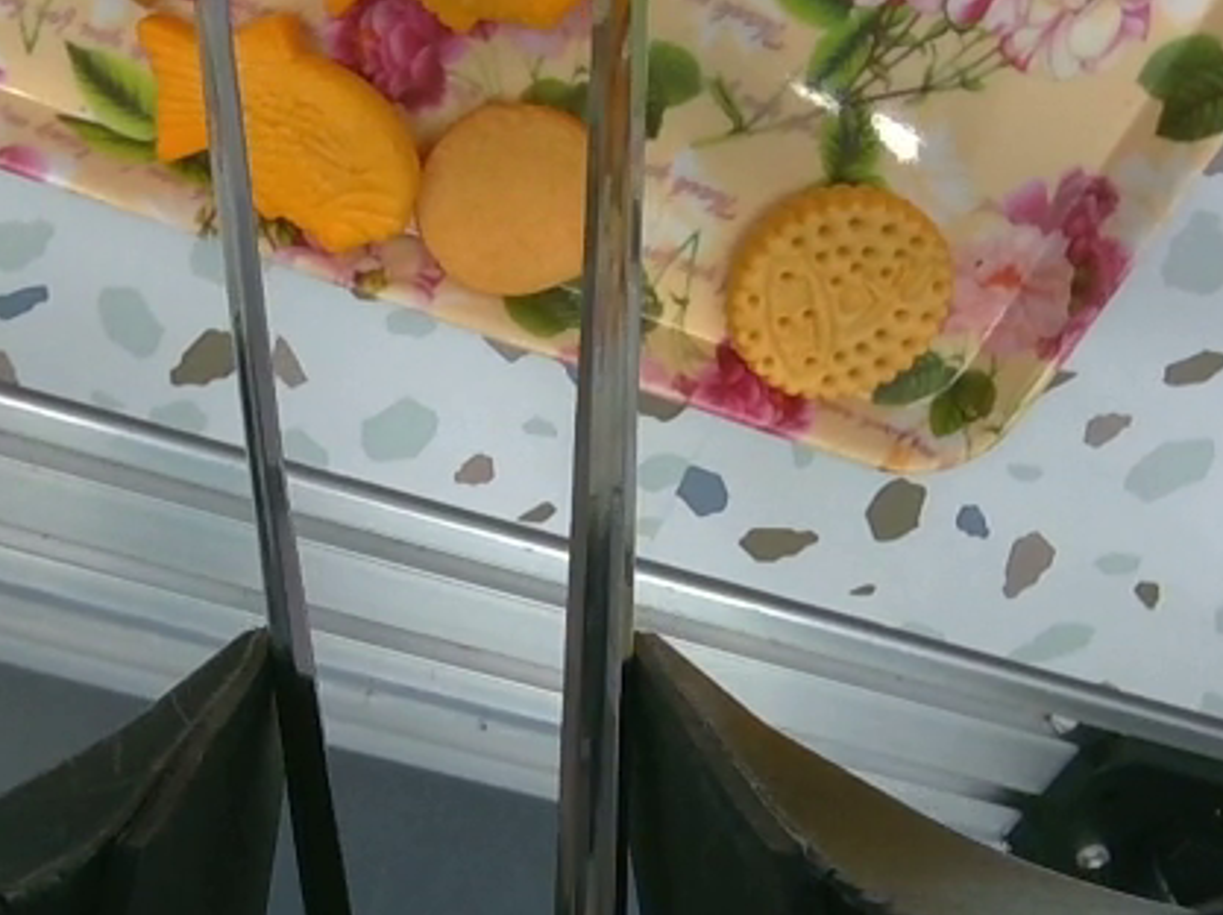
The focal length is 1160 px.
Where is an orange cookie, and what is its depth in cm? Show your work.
Location: (840, 285)
Edges: (728, 291), (951, 291)
Apparent size = 951 − 728 = 223 px
Real size ≈ 4.7 cm
Depth = focal length × real size ÷ apparent size = 1160 × 4.7 ÷ 223 = 24.4 cm
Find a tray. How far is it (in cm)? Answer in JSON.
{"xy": [1036, 95], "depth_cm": 23.1}
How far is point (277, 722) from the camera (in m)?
0.14
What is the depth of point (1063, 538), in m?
0.30
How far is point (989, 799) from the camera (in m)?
0.35
